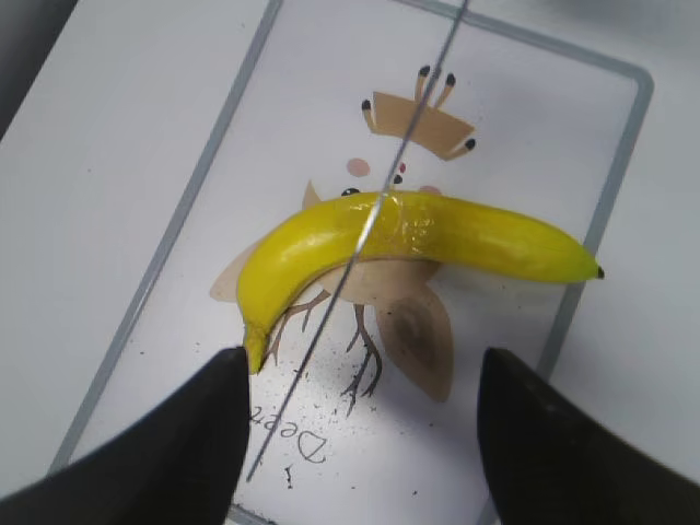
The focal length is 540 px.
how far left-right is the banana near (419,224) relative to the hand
Approximately 29 mm right.
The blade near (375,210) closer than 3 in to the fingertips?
Nope.
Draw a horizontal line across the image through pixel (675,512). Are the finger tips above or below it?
The finger tips appear above pixel (675,512) in the image.
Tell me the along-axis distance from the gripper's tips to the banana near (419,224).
Estimated 148 mm.
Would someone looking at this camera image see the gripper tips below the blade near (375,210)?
Yep.
